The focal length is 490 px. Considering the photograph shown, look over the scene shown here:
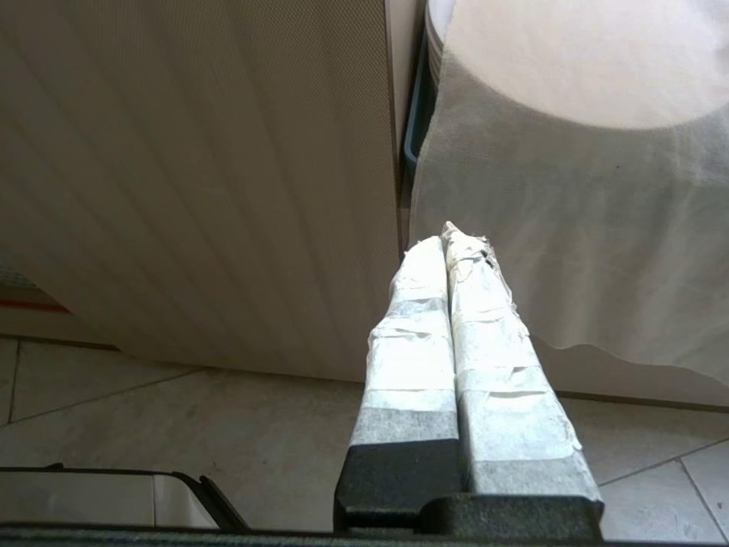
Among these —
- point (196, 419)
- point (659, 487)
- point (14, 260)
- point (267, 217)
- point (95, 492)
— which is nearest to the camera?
point (267, 217)

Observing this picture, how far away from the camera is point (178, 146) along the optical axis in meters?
0.322

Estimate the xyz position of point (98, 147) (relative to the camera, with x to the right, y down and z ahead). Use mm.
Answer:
(-177, -84, 335)

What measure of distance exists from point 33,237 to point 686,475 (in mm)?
799

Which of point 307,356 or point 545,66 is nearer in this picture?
point 545,66

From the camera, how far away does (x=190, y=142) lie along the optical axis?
0.316 metres

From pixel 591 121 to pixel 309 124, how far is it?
0.585 feet

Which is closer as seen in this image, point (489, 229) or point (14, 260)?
point (489, 229)

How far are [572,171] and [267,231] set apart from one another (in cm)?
23.1

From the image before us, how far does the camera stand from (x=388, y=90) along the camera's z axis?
0.258 meters

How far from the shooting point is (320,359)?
0.621 metres

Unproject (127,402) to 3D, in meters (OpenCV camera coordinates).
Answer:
(-0.348, 0.190, 0.733)

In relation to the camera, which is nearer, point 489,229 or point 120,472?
point 489,229

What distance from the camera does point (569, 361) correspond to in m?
0.534

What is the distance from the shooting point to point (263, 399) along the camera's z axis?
2.345ft

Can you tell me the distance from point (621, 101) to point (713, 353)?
0.297 metres

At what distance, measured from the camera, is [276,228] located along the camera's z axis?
384mm

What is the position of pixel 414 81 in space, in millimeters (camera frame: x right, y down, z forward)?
(37, -141, 353)

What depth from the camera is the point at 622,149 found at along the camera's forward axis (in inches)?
11.71

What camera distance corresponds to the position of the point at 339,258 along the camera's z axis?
0.408m

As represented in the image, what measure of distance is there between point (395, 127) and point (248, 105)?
0.085m

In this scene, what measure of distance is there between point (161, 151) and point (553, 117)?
257mm

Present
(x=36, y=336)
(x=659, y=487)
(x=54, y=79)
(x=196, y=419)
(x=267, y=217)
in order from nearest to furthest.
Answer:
(x=54, y=79) → (x=267, y=217) → (x=659, y=487) → (x=196, y=419) → (x=36, y=336)
